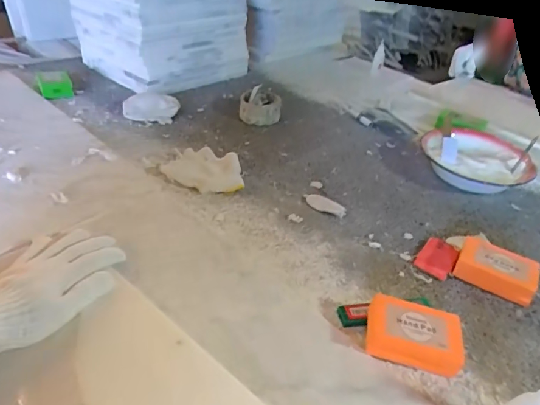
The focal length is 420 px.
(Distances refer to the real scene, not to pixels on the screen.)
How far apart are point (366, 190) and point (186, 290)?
0.346 metres

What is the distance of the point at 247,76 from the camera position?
966mm

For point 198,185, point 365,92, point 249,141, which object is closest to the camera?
point 198,185

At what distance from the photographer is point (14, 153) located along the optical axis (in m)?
0.693

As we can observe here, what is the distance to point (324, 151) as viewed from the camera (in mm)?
757

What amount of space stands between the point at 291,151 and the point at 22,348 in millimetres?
506

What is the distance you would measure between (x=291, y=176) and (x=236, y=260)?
0.722 ft

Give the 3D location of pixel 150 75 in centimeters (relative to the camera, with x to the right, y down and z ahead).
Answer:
(-24.6, -26.2, 85.7)

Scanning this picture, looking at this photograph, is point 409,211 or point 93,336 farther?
point 409,211

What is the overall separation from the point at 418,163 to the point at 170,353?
0.550m

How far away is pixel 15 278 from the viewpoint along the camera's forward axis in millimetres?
412

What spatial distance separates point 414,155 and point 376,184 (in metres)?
0.141

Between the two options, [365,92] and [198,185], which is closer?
[198,185]

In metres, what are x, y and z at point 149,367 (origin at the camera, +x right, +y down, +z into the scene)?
(-0.111, 0.153, 0.389)

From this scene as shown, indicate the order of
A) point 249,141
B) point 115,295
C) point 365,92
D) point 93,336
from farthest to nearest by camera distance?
point 365,92 → point 249,141 → point 115,295 → point 93,336

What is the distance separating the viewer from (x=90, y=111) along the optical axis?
82.8cm

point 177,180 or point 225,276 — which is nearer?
point 225,276

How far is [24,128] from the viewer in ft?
2.566

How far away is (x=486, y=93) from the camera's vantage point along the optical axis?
3.461ft

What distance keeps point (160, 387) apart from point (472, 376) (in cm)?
31.0

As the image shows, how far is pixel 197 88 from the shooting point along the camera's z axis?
0.932 m

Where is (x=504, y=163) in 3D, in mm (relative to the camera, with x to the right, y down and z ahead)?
(400, -67, 702)

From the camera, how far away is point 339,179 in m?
0.690
